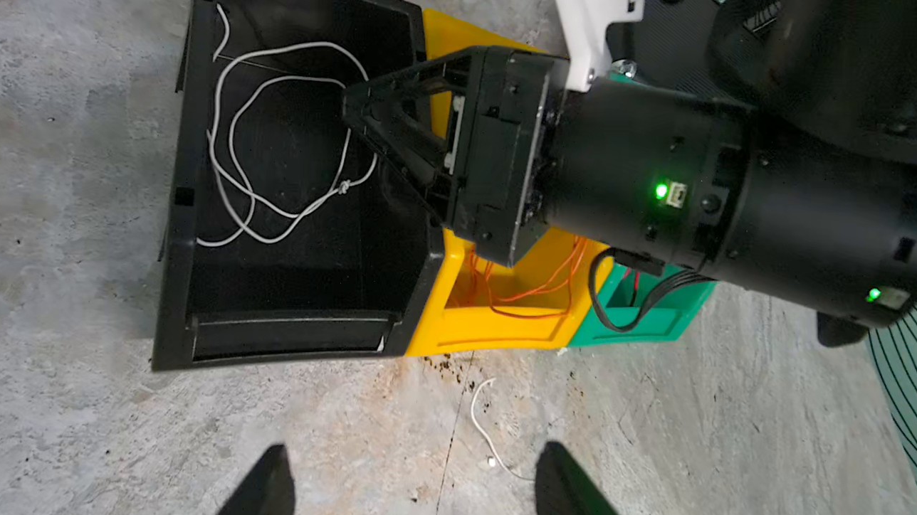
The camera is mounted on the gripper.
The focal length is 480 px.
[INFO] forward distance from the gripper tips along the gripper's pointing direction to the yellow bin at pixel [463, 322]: 14 cm.
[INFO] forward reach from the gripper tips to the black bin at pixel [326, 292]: 16 cm.
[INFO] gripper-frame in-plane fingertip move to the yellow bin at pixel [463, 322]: 3 cm right, then 9 cm down.
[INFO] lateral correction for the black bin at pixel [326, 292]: Left.
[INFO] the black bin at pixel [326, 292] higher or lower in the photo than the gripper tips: Higher.
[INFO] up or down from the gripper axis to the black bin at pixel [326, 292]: Down.
